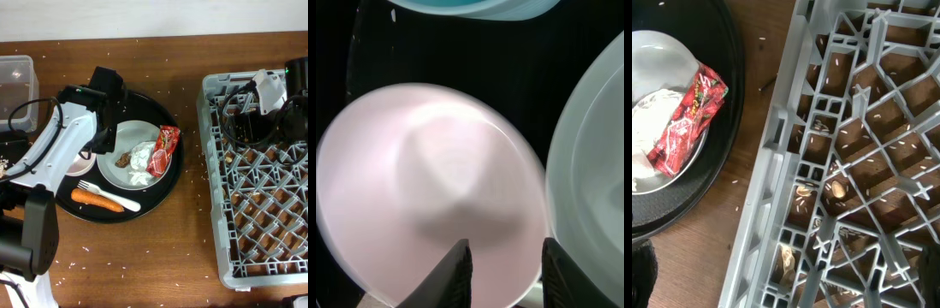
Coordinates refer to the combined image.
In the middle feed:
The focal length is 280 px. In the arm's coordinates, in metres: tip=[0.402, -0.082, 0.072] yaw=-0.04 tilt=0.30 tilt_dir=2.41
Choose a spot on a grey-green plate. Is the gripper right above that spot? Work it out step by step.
Grey-green plate: at (620, 128)
Where the gripper would land: (532, 190)
Error right in the picture ≈ 0.044 m
Error up in the picture ≈ 0.033 m
Picture right, in the arm's axes = (cos(yaw), sin(yaw)) = (cos(-0.04), sin(-0.04)) = (0.999, -0.040)
Picture up, in the arm's axes = (-sin(yaw), cos(yaw)) = (0.040, 0.999)
Move = error right * picture right + error up * picture up = 0.044 * (0.999, -0.040) + 0.033 * (0.040, 0.999) = (0.045, 0.031) m
New position = tip + move = (0.402, -0.082) + (0.045, 0.031) = (0.447, -0.051) m
Distance to move = sqrt(0.045^2 + 0.031^2) = 0.055 m
Lined up (within 0.02 m)? 0.055 >= 0.02, so no
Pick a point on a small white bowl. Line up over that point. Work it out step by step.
Small white bowl: at (424, 188)
Where the gripper would land: (532, 190)
Error right in the picture ≈ -0.067 m
Error up in the picture ≈ -0.008 m
Picture right, in the arm's axes = (cos(yaw), sin(yaw)) = (cos(-0.04), sin(-0.04)) = (0.999, -0.040)
Picture up, in the arm's axes = (-sin(yaw), cos(yaw)) = (0.040, 0.999)
Move = error right * picture right + error up * picture up = -0.067 * (0.999, -0.040) + (-0.008) * (0.040, 0.999) = (-0.067, -0.005) m
New position = tip + move = (0.402, -0.082) + (-0.067, -0.005) = (0.335, -0.087) m
Distance to move = sqrt((-0.067)^2 + (-0.005)^2) = 0.067 m
Lined up already (within 0.02 m)? 0.067 >= 0.02, so no
